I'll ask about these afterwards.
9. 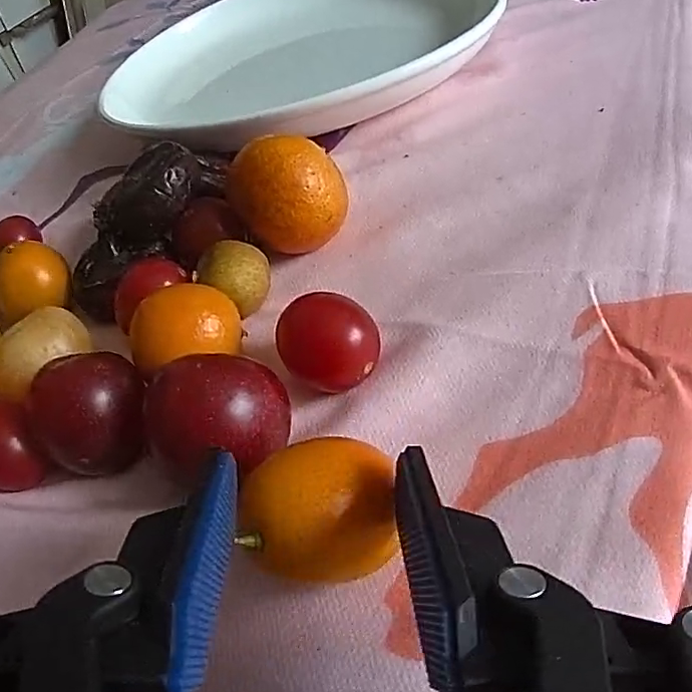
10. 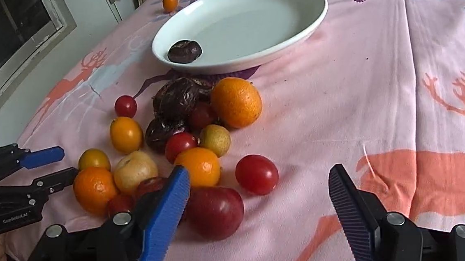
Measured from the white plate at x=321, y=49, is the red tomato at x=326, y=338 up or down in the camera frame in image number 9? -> Down
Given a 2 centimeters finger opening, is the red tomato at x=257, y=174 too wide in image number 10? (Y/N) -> Y
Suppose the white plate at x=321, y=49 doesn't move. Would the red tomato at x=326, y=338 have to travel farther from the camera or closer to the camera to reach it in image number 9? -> Farther
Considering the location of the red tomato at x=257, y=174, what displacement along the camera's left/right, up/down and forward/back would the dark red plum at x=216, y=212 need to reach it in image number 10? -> 2.5 centimeters right, then 1.8 centimeters up, then 2.6 centimeters forward
